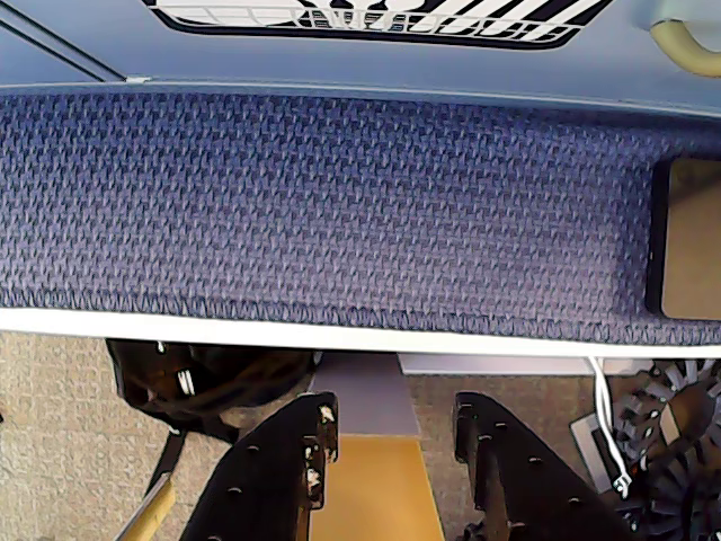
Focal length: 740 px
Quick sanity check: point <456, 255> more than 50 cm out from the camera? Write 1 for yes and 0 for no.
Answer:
0
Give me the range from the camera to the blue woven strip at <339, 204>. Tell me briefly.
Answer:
That's 25.3 cm.
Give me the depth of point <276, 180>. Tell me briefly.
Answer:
That's 25.1 cm.
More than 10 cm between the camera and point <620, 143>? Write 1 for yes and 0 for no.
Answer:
1
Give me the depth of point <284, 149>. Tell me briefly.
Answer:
It's roughly 25.0 cm from the lens.
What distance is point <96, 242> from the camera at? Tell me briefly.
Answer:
Roughly 25.2 cm.
